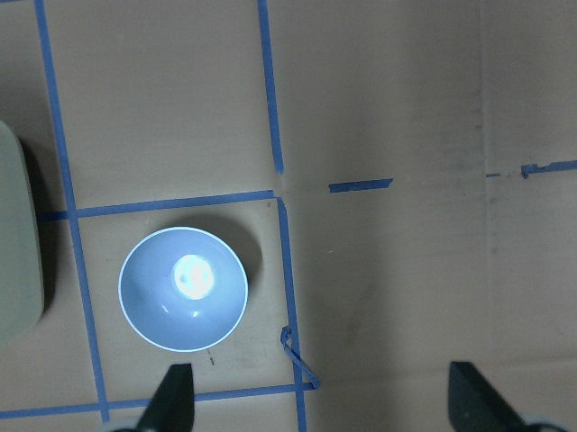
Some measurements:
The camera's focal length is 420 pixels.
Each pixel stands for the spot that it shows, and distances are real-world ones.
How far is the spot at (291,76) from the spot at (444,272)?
about 11.4 inches
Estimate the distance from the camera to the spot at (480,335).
about 19.9 inches
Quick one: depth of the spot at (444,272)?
about 19.5 inches
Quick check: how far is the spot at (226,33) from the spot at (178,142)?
about 5.2 inches
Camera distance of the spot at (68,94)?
about 18.2 inches
